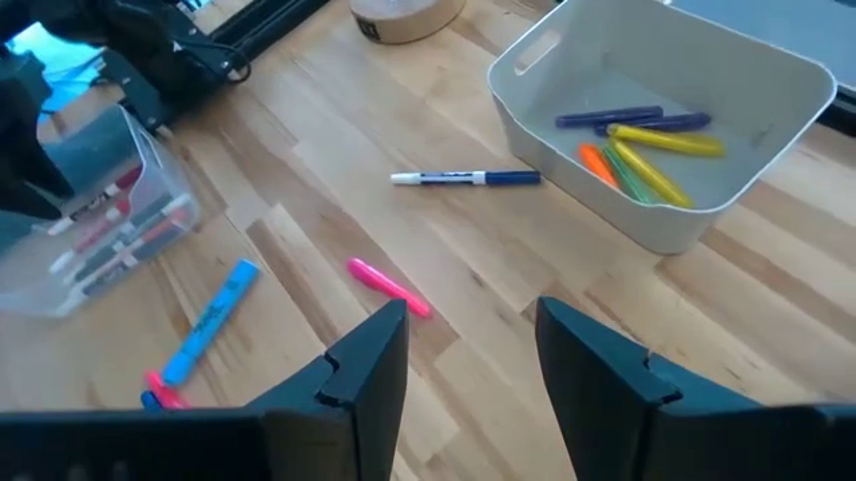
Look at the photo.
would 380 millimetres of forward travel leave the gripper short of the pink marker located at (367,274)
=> nope
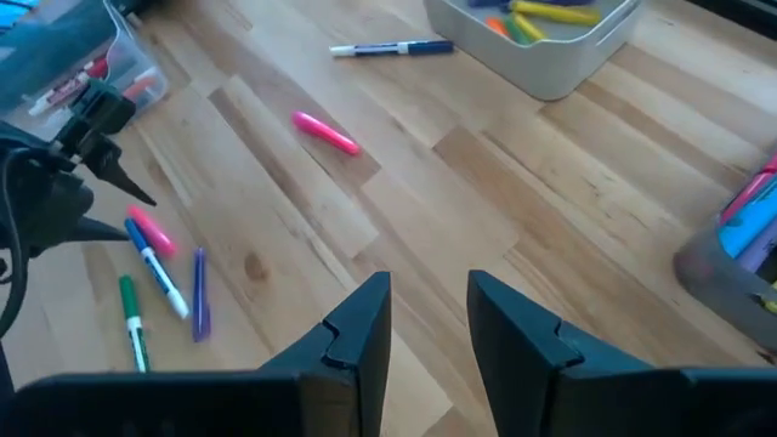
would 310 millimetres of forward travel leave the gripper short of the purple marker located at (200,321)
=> nope
